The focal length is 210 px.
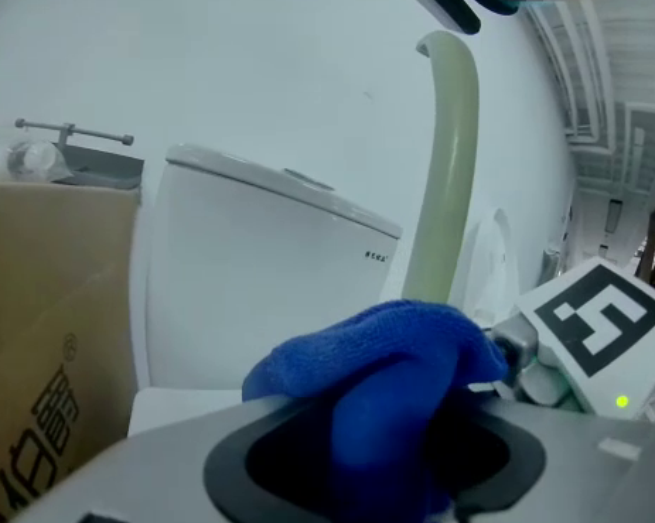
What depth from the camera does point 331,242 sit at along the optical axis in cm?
31.0

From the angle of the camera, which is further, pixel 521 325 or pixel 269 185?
pixel 269 185

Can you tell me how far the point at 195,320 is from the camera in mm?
259

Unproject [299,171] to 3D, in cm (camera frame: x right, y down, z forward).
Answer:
(-6.6, -20.1, 47.1)

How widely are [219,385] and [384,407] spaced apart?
0.319 metres

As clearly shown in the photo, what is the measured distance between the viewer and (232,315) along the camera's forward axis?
0.278m

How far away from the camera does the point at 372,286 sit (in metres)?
0.363

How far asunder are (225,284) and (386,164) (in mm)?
497

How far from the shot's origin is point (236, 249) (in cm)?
26.3

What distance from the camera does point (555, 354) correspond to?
0.061m

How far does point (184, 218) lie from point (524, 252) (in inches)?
67.24

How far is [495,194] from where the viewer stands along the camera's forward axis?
791 mm

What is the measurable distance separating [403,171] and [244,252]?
504mm

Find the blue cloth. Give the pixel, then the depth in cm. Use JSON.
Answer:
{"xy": [382, 389], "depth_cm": 6.7}

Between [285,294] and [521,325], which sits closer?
[521,325]

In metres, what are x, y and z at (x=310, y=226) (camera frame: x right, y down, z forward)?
(-0.023, -0.047, 0.292)

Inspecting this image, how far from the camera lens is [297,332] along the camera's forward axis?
0.324m

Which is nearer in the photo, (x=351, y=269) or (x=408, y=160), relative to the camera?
(x=351, y=269)
